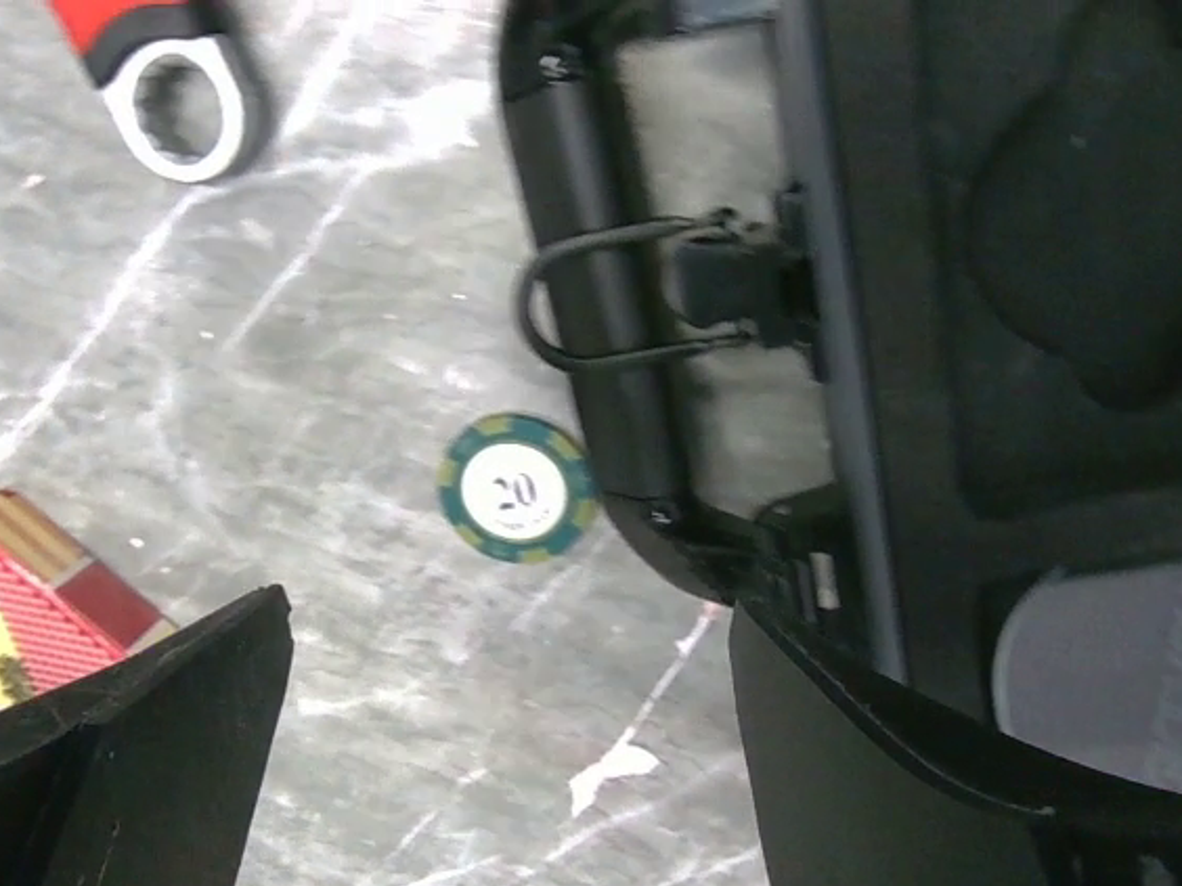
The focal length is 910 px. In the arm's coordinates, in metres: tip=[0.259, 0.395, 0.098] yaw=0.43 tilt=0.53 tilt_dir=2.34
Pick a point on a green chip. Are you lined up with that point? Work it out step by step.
Green chip: at (514, 480)
Where the gripper would land: (583, 455)
Gap right in the image ≈ -0.018 m
Gap up in the image ≈ -0.007 m
Image right, in the arm's axes = (cos(yaw), sin(yaw)) = (cos(0.43), sin(0.43)) = (0.909, 0.417)
Image up, in the arm's axes = (-sin(yaw), cos(yaw)) = (-0.417, 0.909)
Move = gap right × image right + gap up × image up = -0.018 × (0.909, 0.417) + (-0.007) × (-0.417, 0.909) = (-0.013, -0.014) m
Goal = tip + move = (0.259, 0.395) + (-0.013, -0.014) = (0.246, 0.381) m
Distance to move = √((-0.013)² + (-0.014)²) = 0.019 m
Lined up (within 0.02 m)? 0.019 < 0.02, so yes
